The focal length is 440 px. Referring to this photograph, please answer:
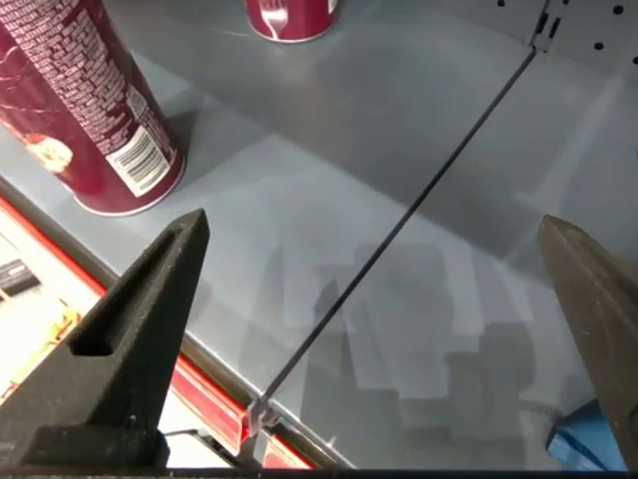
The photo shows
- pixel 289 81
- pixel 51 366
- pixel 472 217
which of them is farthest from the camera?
pixel 289 81

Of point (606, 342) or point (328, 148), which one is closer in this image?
point (606, 342)

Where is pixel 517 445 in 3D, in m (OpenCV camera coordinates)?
(0.087, 0.090, 0.185)

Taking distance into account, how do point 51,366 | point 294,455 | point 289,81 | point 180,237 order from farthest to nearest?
1. point 289,81
2. point 294,455
3. point 180,237
4. point 51,366

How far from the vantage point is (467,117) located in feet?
0.925

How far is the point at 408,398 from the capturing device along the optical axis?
19.9 centimetres

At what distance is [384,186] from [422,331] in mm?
91

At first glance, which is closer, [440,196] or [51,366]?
[51,366]

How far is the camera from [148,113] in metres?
0.233

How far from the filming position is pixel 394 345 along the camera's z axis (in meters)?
0.211

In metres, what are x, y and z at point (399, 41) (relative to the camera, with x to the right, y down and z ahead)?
(0.061, -0.149, 0.324)

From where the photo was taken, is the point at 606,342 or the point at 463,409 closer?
the point at 606,342

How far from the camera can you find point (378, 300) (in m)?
0.224

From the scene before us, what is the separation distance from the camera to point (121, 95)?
20.8cm

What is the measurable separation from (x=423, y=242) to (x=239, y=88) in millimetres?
174

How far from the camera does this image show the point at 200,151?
0.286m

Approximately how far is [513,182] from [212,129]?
7.70 inches

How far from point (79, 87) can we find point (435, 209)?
18.4 centimetres

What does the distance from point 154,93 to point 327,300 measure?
0.671ft

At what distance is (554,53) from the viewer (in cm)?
28.7

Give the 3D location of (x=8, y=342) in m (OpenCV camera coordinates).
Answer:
(-0.808, 0.269, 1.184)

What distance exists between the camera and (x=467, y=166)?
26.2 centimetres

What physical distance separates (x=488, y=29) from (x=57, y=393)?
342 millimetres
